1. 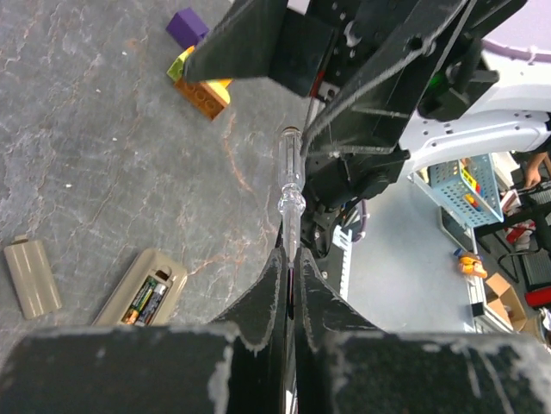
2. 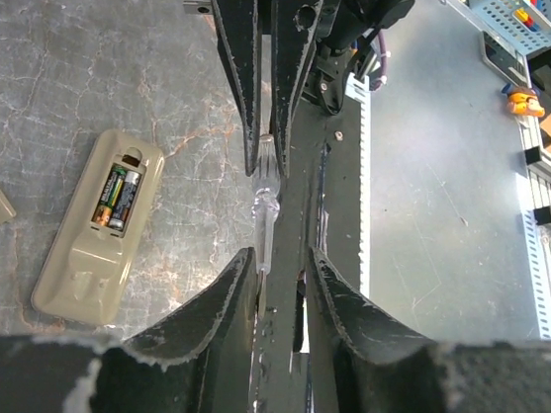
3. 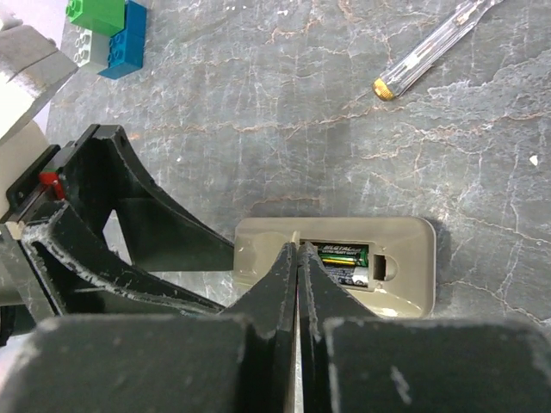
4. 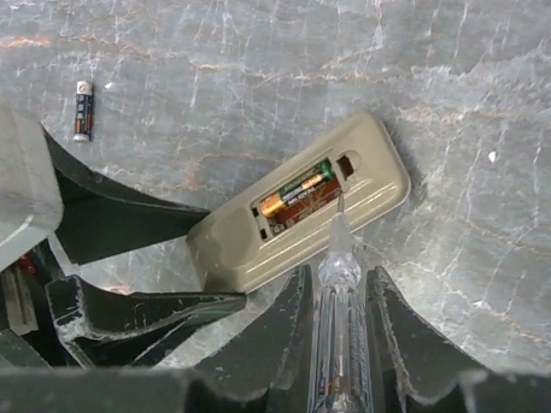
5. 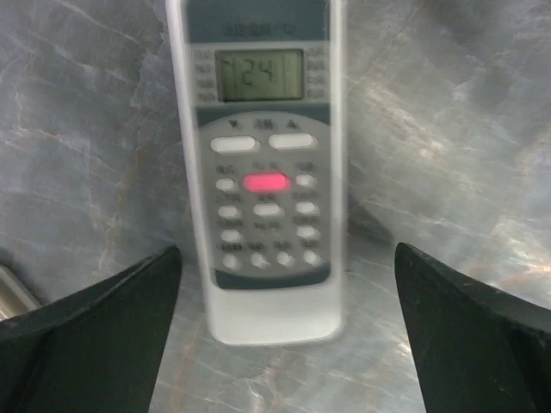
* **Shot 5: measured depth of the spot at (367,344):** 17 centimeters
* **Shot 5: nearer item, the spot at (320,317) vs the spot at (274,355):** The spot at (320,317)
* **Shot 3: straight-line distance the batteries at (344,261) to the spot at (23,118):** 15 centimeters
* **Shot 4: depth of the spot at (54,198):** 16 centimeters
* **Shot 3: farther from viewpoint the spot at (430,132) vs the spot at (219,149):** The spot at (219,149)
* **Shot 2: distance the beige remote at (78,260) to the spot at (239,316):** 21 centimeters
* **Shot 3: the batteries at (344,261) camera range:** 19 centimeters
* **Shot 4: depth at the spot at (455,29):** 24 centimeters
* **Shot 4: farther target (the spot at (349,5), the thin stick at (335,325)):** The spot at (349,5)
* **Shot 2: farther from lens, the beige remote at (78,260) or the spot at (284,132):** The beige remote at (78,260)
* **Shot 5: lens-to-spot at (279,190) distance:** 13 centimeters
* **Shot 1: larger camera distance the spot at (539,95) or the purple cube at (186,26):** The purple cube at (186,26)
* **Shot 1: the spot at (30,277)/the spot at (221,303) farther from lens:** The spot at (221,303)
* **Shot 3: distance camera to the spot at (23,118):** 14 centimeters
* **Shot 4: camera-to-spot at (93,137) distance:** 38 centimeters
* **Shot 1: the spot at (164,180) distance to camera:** 40 centimeters
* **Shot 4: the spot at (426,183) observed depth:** 24 centimeters
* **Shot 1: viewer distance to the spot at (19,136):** 32 centimeters
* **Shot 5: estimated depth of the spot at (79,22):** 13 centimeters
